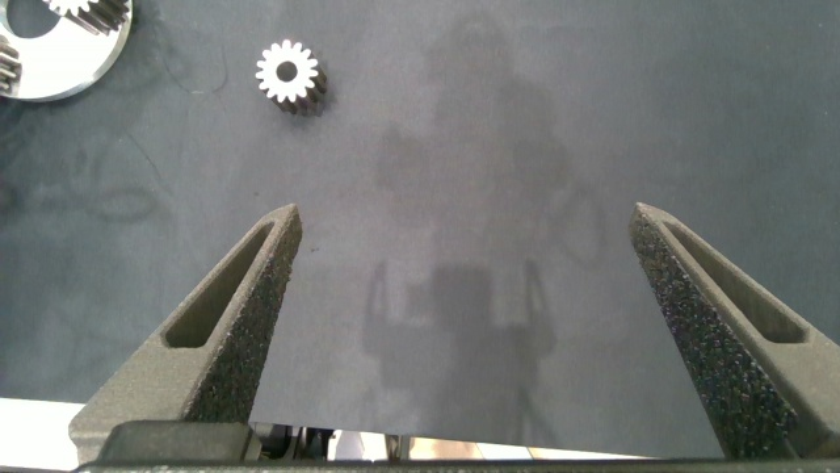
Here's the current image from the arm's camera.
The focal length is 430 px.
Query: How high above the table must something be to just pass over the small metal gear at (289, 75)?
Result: 1.0 inches.
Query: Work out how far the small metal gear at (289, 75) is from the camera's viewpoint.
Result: 11.6 inches.
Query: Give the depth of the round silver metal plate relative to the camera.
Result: 12.0 inches.
